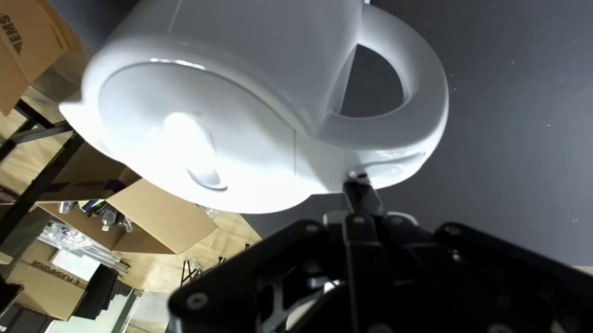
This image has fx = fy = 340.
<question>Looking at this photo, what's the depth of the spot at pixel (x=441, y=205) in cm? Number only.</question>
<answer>46.3</answer>
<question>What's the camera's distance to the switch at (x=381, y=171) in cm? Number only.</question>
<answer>15.4</answer>
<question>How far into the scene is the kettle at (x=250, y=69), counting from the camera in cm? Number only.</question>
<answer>12.5</answer>
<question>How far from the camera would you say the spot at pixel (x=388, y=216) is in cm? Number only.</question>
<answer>13.2</answer>
